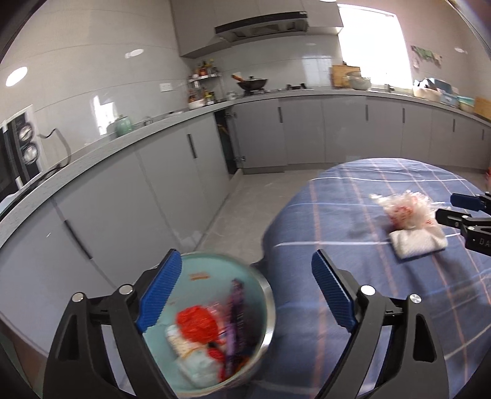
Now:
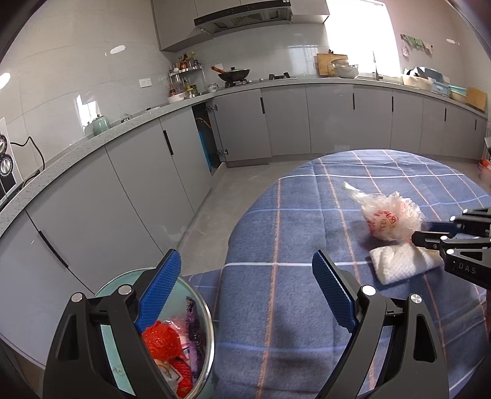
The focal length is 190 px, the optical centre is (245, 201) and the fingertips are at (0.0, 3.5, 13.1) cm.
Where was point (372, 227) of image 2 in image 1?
[394, 221]
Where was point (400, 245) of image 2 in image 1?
[412, 230]
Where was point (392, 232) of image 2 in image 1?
[410, 221]
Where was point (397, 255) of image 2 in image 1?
[412, 236]
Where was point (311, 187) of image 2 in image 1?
[339, 187]
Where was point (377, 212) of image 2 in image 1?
[396, 209]
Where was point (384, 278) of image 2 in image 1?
[402, 253]
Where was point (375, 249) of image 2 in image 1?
[393, 232]
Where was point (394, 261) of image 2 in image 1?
[410, 240]
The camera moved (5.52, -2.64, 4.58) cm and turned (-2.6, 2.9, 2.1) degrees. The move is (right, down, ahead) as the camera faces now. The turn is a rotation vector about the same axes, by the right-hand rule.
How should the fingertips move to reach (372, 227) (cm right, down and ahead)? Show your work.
Match in image 1: (394, 221)
Lens distortion: too large to triangulate
Estimated depth ≈ 18.8 cm
Right of the camera ≈ 15.1 cm
Down from the camera ≈ 3.0 cm
Offset = (right, down, depth) − fingertips = (15.1, 3.0, 18.8) − (0.0, 3.5, 13.1) = (15.1, -0.5, 5.7) cm
Between the fingers? no
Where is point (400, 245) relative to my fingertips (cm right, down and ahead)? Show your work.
Match in image 1: (412, 230)
Lens distortion: too large to triangulate
Estimated depth ≈ 16.0 cm
Right of the camera ≈ 17.8 cm
Down from the camera ≈ 5.0 cm
Offset = (right, down, depth) − fingertips = (17.8, 5.0, 16.0) − (0.0, 3.5, 13.1) = (17.8, 1.5, 2.9) cm
Between the fingers? no
